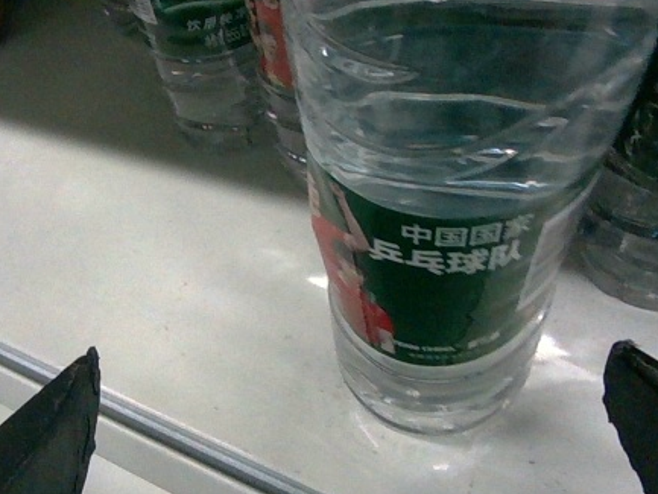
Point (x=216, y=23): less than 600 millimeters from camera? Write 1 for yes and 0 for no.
1
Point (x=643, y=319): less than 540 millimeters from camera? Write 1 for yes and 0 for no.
1
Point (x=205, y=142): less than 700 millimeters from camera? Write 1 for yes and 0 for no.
1
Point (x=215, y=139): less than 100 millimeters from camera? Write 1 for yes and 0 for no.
0
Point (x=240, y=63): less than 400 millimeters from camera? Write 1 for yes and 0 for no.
1
